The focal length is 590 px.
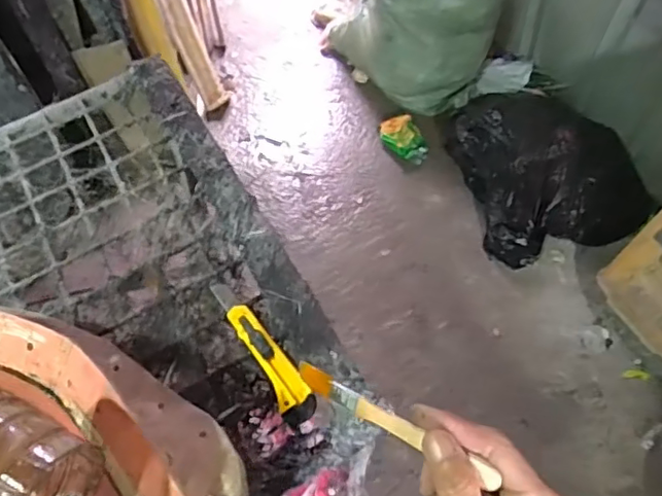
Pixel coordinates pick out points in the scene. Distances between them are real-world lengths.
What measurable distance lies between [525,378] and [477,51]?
3.218 feet

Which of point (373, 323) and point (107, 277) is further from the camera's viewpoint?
point (373, 323)

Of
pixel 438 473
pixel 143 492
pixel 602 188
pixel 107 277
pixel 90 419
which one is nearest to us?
pixel 438 473

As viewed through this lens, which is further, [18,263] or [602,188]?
[602,188]

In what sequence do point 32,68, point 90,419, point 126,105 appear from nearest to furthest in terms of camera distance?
1. point 90,419
2. point 126,105
3. point 32,68

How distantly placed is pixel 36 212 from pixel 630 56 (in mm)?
1589

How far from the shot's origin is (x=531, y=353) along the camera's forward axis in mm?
1575

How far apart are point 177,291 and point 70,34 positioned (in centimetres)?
125.8

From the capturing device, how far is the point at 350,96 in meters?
2.038

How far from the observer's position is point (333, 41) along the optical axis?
6.969 feet

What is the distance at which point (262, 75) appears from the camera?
82.33 inches

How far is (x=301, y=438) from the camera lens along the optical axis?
1.971 ft

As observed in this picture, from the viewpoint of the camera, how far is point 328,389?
35.3cm

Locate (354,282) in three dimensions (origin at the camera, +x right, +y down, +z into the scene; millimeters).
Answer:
(66, 97, 1650)

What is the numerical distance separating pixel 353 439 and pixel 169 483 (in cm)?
27.7

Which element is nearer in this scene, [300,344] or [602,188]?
[300,344]

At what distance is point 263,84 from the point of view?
81.49 inches

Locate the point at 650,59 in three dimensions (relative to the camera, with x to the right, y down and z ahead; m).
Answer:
(0.859, -0.509, 1.607)

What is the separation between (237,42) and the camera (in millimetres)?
2160

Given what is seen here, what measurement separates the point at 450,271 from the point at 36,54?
1.256m

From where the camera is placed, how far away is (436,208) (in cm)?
178.4

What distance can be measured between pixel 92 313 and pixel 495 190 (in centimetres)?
134.9

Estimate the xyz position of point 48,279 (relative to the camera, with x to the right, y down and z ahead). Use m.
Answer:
(-0.344, 0.038, 0.708)
